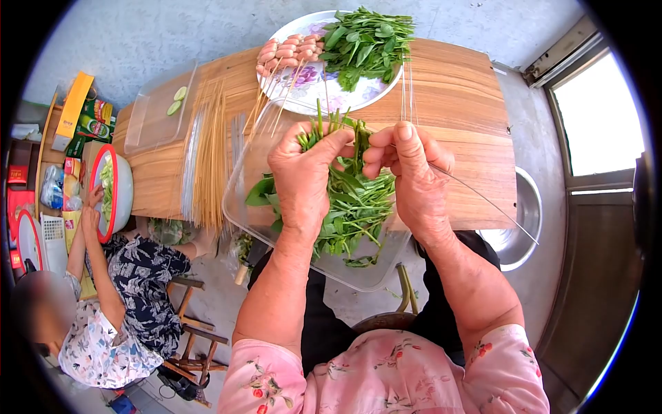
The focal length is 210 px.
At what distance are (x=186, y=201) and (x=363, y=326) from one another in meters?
0.561

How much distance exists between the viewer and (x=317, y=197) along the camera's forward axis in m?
0.213

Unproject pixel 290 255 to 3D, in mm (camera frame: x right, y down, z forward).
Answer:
(-39, 53, 223)

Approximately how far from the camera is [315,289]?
0.394m

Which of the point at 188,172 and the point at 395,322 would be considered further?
the point at 188,172

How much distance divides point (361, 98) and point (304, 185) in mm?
318

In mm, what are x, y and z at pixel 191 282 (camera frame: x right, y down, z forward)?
(-652, 373, 826)

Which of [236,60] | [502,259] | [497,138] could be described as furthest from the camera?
[502,259]

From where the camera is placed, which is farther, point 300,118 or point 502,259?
point 502,259

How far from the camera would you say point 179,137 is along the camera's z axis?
50.6cm

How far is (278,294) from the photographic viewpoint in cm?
22.8

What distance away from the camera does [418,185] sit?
172 millimetres

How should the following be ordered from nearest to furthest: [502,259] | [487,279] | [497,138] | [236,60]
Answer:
[487,279] < [497,138] < [236,60] < [502,259]

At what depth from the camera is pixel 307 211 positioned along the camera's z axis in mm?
210

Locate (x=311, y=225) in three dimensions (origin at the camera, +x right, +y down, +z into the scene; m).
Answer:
(-0.016, 0.020, 0.217)

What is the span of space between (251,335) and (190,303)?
0.939 meters

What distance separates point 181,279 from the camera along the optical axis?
84.1 cm

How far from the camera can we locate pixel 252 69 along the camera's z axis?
18.78 inches

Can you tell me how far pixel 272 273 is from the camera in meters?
0.228

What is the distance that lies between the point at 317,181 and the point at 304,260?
0.091 meters

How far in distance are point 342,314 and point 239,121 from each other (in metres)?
0.728

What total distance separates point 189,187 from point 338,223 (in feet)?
1.355

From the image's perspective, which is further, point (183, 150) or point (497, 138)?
point (183, 150)
